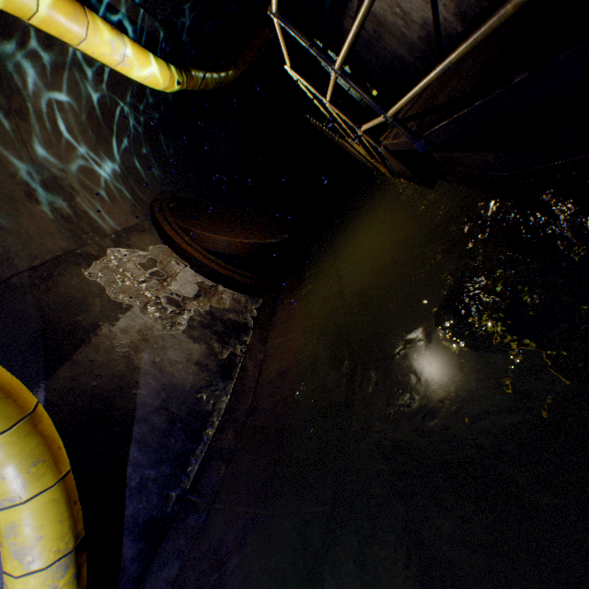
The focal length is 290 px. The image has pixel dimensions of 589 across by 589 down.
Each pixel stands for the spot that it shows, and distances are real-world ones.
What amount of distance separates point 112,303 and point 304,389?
2.46 meters

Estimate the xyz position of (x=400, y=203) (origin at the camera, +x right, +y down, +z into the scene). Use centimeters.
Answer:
(165, -140, 456)

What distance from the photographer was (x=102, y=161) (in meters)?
4.66

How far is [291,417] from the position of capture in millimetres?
3027

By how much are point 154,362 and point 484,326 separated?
10.3ft

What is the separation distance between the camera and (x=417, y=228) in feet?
11.7

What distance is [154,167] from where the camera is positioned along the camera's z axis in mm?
6086

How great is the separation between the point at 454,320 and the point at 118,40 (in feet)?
15.1

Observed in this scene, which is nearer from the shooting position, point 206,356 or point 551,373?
point 551,373

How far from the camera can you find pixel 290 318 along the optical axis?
16.1 ft

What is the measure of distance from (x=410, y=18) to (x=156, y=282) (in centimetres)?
477

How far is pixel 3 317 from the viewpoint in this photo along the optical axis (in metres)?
2.70

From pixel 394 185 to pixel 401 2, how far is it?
8.09 ft

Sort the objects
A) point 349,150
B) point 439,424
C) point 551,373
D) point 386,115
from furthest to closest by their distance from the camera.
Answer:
point 349,150, point 386,115, point 439,424, point 551,373

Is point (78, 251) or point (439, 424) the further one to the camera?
point (78, 251)

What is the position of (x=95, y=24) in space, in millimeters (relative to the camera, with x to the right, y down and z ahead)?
(-2106, -2855, 3113)

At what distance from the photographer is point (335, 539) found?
1.93 m

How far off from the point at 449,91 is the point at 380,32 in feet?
11.6

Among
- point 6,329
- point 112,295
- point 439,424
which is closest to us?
point 439,424

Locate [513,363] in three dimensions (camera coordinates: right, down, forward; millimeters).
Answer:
(1204, 381, 1615)

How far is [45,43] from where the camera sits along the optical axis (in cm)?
351

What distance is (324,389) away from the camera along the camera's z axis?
9.59 ft

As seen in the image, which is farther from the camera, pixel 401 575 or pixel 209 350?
pixel 209 350
